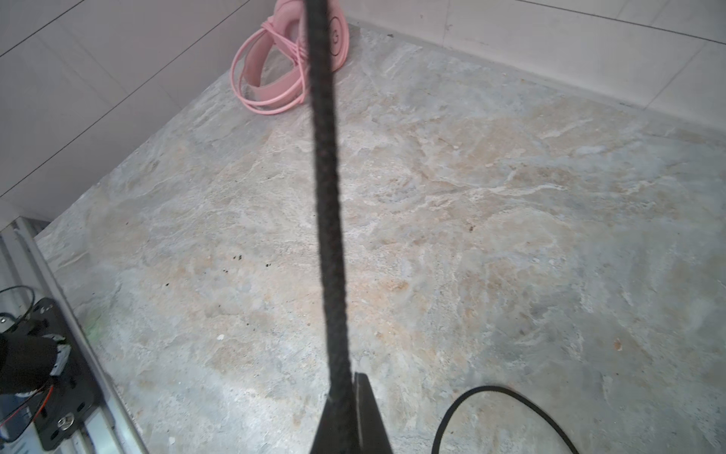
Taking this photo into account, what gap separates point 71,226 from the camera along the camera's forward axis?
45.0 centimetres

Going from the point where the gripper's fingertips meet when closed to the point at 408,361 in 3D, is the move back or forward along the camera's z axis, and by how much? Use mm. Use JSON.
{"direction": "forward", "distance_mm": 189}

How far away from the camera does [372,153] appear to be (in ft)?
1.33

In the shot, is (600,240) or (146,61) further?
(146,61)

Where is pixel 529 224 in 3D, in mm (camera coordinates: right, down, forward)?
(227, -23, 320)

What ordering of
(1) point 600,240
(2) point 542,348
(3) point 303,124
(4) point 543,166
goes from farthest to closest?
(3) point 303,124 > (4) point 543,166 > (1) point 600,240 > (2) point 542,348

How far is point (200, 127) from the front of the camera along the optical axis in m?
0.50

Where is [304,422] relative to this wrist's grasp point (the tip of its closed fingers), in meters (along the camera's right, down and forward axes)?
(-0.047, 0.130, 0.183)

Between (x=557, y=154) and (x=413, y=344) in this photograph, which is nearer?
(x=413, y=344)

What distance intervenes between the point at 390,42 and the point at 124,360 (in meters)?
0.66

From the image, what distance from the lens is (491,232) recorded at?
0.32 metres

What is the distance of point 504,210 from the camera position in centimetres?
33.2

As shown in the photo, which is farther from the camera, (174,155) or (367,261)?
(174,155)

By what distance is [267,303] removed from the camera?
1.103 feet

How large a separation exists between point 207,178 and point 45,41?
30.4 centimetres

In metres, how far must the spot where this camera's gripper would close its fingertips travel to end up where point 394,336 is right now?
0.21

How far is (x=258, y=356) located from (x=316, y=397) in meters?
0.09

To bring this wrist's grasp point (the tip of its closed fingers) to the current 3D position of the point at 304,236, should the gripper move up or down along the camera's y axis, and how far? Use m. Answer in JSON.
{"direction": "up", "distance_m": 0.060}

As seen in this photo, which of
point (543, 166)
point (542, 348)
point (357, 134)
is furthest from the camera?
point (357, 134)

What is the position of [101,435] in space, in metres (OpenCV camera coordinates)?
(-0.298, 0.213, 0.304)

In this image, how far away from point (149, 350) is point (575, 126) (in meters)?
0.66

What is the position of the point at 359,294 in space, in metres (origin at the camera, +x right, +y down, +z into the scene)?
(0.012, 0.060, 0.321)

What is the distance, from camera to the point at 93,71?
45.6 centimetres

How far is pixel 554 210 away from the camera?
0.32 m

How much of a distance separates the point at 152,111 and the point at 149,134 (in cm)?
4.5

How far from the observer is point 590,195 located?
32.3 cm

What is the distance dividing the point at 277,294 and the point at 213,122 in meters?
0.37
